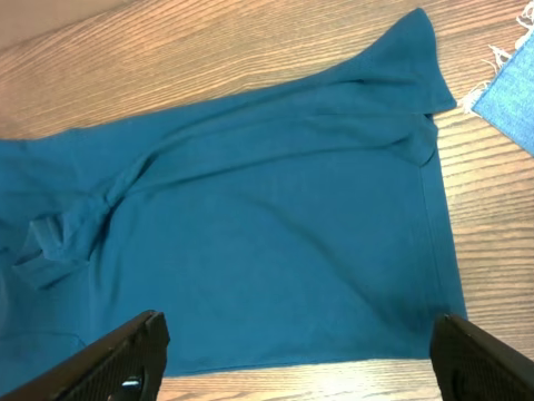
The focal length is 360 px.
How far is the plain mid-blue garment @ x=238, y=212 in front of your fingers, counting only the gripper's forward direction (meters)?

0.328 meters

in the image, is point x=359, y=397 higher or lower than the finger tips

lower

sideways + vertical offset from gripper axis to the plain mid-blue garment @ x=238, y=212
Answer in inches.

3.0 inches to the left and 5.1 inches down

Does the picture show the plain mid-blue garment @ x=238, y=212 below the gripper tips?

no

